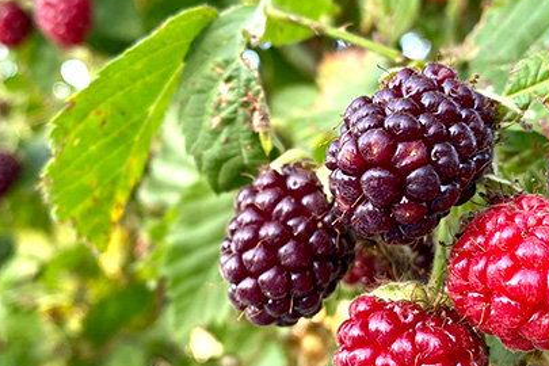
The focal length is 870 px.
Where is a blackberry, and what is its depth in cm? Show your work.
Location: (410, 153)
Edge pixels: (350, 225), (468, 84)
Span in the image = √((468 - 350)² + (225 - 84)²) = 184 px
Real span ≈ 2.3 cm
Distance from the camera = focal length · real span / span in the image = 870 · 2.3 / 184 = 10.9 cm
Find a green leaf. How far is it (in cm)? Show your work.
Location: (115, 128)
Edge pixels: (64, 220), (191, 8)
Span in the image = √((191 - 64)² + (220 - 8)²) = 247 px
Real span ≈ 4.1 cm
Distance from the camera = focal length · real span / span in the image = 870 · 4.1 / 247 = 14.4 cm
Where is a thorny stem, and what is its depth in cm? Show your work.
Location: (335, 33)
Edge pixels: (263, 7), (408, 60)
Span in the image = √((408 - 263)² + (60 - 7)²) = 154 px
Real span ≈ 2.5 cm
Distance from the camera = focal length · real span / span in the image = 870 · 2.5 / 154 = 14.1 cm
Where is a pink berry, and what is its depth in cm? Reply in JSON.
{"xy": [529, 274], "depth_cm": 10.7}
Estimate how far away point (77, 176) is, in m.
0.15
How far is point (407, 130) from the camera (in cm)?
10.6
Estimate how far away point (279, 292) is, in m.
0.12
